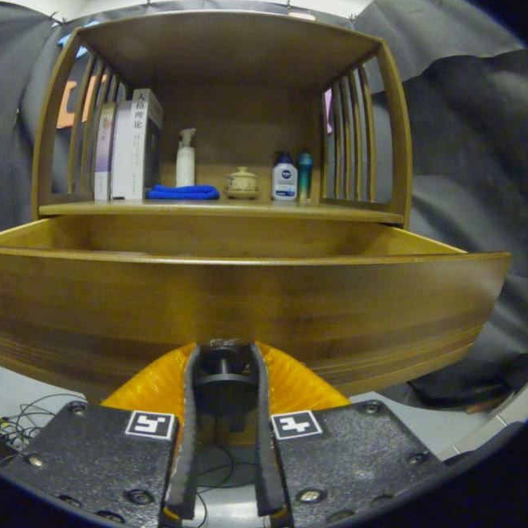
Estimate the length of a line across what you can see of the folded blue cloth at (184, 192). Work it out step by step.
Physical span ≈ 13.4 cm
Endpoints: (150, 192), (217, 192)
Span in pixels = 217 - 150 = 67 px
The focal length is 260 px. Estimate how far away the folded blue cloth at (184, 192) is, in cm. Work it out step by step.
Distance from the camera = focal length * physical span / span in pixels = 260 * 13.4 / 67 = 52.0 cm
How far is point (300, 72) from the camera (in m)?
0.472
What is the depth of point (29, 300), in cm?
13.2
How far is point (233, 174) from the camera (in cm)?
56.9
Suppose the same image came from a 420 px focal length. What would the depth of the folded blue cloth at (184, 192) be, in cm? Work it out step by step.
Distance from the camera = focal length * physical span / span in pixels = 420 * 13.4 / 67 = 84.0 cm
